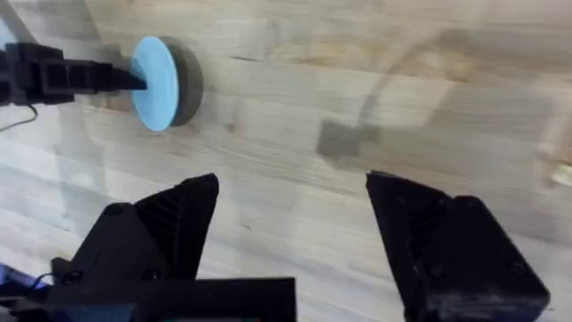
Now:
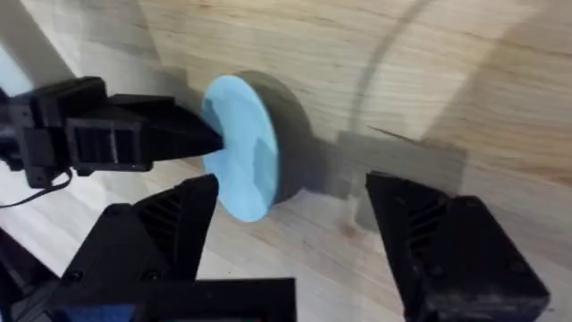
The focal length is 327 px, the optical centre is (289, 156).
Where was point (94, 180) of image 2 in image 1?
[46, 150]
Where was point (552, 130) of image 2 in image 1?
[307, 39]
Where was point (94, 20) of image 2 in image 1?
[50, 20]
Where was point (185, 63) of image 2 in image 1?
[119, 39]
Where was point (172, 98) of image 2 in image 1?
[111, 64]
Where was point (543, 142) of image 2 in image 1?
[306, 46]
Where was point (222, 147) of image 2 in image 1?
[146, 88]
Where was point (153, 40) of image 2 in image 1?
[96, 28]
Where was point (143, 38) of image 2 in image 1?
[88, 28]
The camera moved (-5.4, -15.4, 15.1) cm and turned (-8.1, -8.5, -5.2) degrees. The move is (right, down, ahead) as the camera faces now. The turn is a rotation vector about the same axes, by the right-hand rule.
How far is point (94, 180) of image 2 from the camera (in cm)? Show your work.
Match in image 1: (46, 150)
Lens distortion: small
With the camera's turn undone = (46, 150) rotated by (8.1, 8.5, 5.2) degrees = (114, 88)
Shift in y = 88 - 180 = -92 px
Pixels from centre = 88 - 156 = -68 px
Depth = (focal length × move down - pixels from centre × move ahead) / shift = (327 × (-15.4) - (-68) × 15.1) / (-92) = (-5035.8 - (-1026.8)) / (-92) = -4009 / (-92) = 43.6 cm
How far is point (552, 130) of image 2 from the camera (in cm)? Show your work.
Match in image 1: (307, 39)
Lens distortion: small
With the camera's turn undone = (307, 39) rotated by (8.1, 8.5, 5.2) degrees = (373, -15)
Shift in x = 373 - 552 = -179 px
Pixels from centre = 373 - 289 = 84 px
Depth = (focal length × move right - pixels from centre × move ahead) / shift = (327 × (-5.4) - 84 × 15.1) / (-179) = (-1765.8 - 1268.4) / (-179) = -3034.2 / (-179) = 17.0 cm
